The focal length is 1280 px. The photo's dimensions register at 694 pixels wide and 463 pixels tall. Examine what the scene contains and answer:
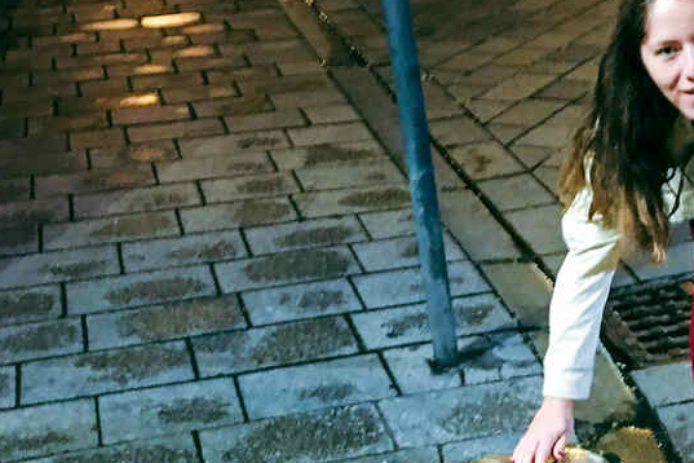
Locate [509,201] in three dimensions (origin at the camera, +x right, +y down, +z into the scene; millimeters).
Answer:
(610, -114, 4758)

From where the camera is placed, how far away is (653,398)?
3372 mm

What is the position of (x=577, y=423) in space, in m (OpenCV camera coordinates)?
(0.59, 0.50, 3.27)

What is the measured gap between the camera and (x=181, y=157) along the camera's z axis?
5.54m

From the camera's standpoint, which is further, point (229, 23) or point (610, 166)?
point (229, 23)

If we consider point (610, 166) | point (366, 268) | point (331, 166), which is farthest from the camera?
point (331, 166)

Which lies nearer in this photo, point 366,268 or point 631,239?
point 631,239

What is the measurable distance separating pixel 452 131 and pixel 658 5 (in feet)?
11.0

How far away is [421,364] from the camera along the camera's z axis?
3.67m

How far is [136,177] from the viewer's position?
5.33 m

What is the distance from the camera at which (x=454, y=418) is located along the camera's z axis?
3.39m

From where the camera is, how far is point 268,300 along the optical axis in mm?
4154

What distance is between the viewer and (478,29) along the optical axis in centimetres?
717

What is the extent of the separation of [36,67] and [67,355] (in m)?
3.48

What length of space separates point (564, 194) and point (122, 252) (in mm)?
2441

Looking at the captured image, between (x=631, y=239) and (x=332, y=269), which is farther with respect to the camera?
(x=332, y=269)

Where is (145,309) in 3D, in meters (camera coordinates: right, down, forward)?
(-0.63, 0.25, 4.18)

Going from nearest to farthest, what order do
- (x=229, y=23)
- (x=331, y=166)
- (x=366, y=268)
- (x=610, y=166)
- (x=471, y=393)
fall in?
(x=610, y=166)
(x=471, y=393)
(x=366, y=268)
(x=331, y=166)
(x=229, y=23)

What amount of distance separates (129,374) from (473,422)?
1.04 m

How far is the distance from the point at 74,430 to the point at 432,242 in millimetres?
1068

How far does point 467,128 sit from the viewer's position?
5.59 m

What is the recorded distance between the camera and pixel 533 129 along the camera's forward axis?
5.46m

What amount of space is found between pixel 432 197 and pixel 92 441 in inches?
43.1
